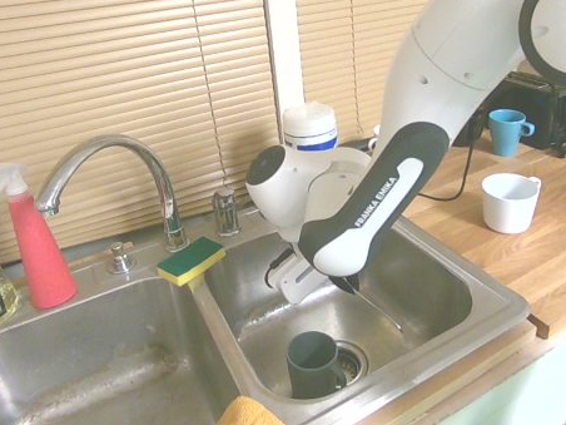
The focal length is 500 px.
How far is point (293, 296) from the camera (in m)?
0.792
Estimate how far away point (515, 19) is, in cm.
44.4
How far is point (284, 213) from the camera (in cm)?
68.9
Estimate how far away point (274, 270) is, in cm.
76.8
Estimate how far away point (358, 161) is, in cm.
67.6
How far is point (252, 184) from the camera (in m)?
0.678
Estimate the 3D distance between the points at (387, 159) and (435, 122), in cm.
6.2
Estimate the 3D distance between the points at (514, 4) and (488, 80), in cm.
8.1
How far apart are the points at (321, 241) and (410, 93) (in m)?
0.210
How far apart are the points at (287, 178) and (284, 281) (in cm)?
19.6
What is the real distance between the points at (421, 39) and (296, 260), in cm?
42.2
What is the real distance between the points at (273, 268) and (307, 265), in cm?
5.5
